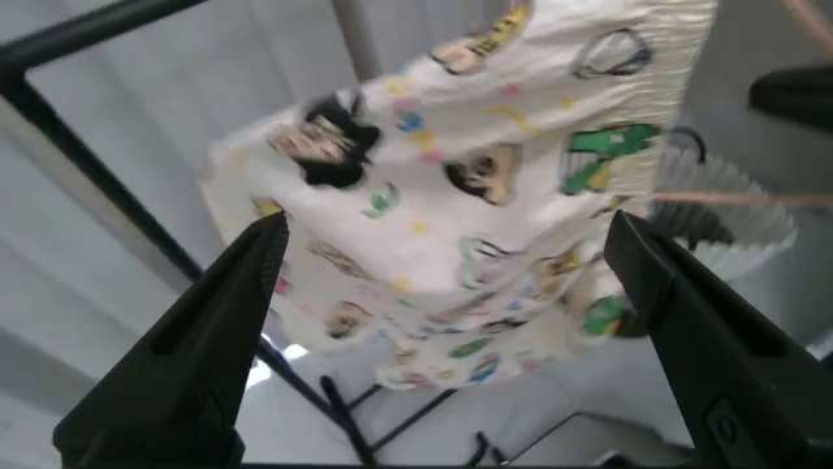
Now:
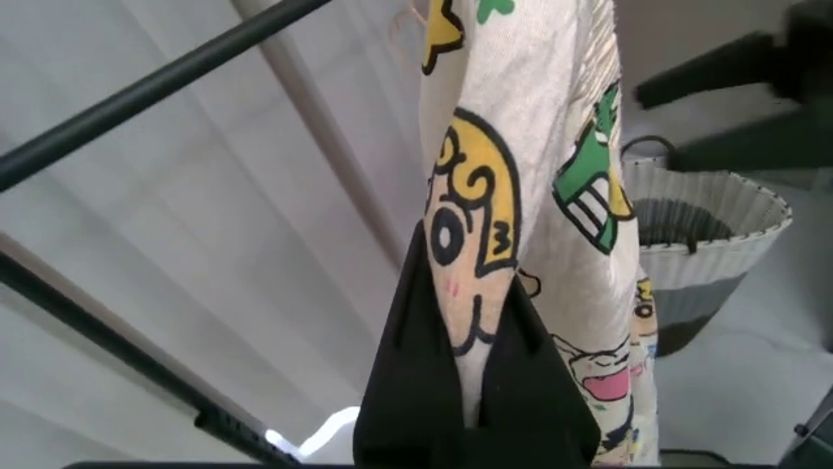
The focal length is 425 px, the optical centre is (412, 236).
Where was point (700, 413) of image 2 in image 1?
[656, 394]
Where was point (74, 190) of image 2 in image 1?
[115, 70]
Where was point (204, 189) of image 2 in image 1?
[239, 93]
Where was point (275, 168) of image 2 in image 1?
[310, 86]
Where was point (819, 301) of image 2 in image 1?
[794, 318]
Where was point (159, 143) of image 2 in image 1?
[202, 38]
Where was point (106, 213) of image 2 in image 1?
[141, 98]
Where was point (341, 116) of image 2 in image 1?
[384, 45]
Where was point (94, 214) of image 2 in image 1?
[130, 97]
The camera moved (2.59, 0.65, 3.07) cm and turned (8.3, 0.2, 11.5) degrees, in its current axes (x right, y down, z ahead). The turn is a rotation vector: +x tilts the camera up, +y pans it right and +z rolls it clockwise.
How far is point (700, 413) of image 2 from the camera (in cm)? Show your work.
Same point in image 1: (656, 394)
Lens distortion: small
With the camera's turn undone = (656, 394) rotated by (-8.3, -0.2, -11.5) degrees = (703, 411)
Disparity in x = 703 − 700 = 3 px, too small to triangulate
Depth ≈ 103.2 cm
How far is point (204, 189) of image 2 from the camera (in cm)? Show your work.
Same point in image 1: (239, 93)
Lens distortion: small
With the camera's turn undone = (239, 93) rotated by (-8.3, -0.2, -11.5) degrees = (224, 194)
Disparity in x = 224 − 204 = 20 px
Pixels from centre = 224 − 412 = -188 px
Depth = (focal length × move right − pixels from centre × move ahead) / disparity = (425 × 2.59 − (-188) × 3.07) / 20 = (1100.75 − (-577.16)) / 20 = 1677.91 / 20 = 83.9 cm
